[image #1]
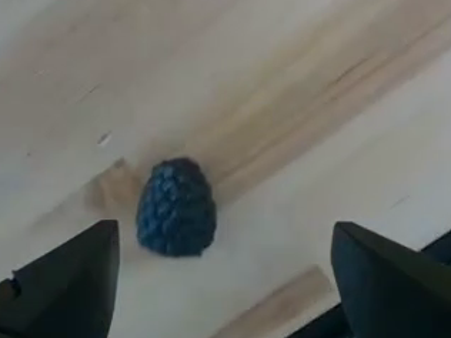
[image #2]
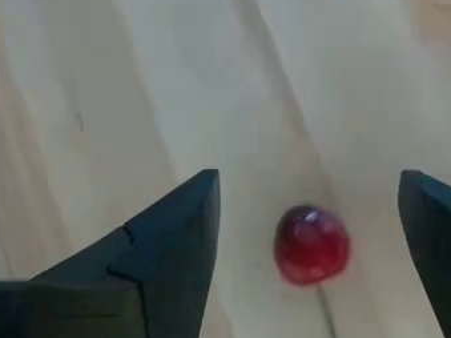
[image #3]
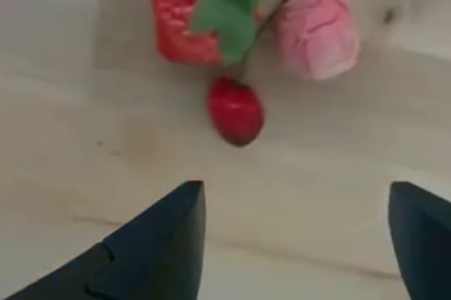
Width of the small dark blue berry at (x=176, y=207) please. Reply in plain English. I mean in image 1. In reality, the small dark blue berry at (x=176, y=207) is 0.022 m wide.
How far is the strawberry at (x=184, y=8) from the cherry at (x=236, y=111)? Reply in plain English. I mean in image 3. As the crow flies, the strawberry at (x=184, y=8) to the cherry at (x=236, y=111) is 0.037 m.
